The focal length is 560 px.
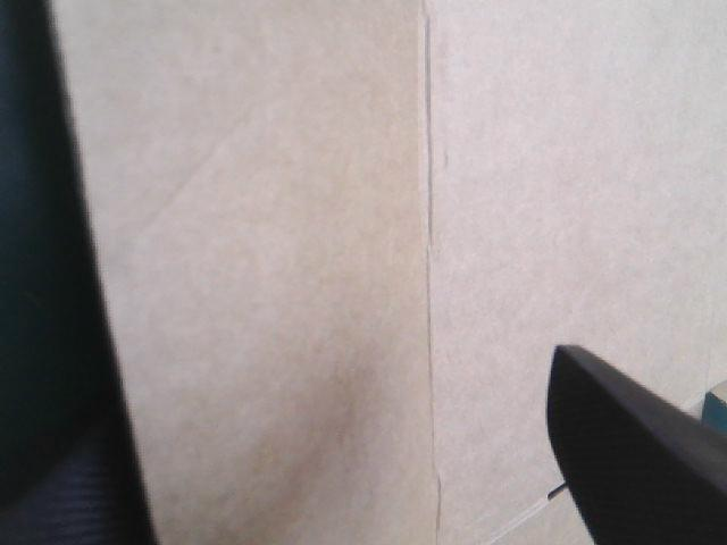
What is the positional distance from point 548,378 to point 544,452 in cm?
3.4

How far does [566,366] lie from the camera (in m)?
0.109

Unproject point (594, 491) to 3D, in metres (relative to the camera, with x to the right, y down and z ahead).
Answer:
(0.042, 0.044, 0.100)

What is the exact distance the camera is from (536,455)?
0.224m

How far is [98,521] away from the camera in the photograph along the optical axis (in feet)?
0.281

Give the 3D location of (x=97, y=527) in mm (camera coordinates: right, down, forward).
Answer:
(-39, 43, 85)

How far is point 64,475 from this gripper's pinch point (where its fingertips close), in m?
0.060

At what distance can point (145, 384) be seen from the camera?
0.102 meters

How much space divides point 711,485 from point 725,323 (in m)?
0.275

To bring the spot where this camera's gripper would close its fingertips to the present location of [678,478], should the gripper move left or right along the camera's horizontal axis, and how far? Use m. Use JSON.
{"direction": "right", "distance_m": 0.041}

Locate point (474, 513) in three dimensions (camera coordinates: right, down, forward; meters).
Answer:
(0.043, 0.100, 0.209)

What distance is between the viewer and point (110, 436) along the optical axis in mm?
90

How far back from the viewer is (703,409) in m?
0.309

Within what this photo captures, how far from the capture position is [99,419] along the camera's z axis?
90 mm

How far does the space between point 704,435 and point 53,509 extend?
0.090 m

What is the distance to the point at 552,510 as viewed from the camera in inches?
9.45

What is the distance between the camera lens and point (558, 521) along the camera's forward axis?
0.244m

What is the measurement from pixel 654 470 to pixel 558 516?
188 mm

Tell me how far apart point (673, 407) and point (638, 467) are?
0.036ft

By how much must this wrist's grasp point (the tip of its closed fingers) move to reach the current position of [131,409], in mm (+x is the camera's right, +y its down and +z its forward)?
(-41, -3, -23)
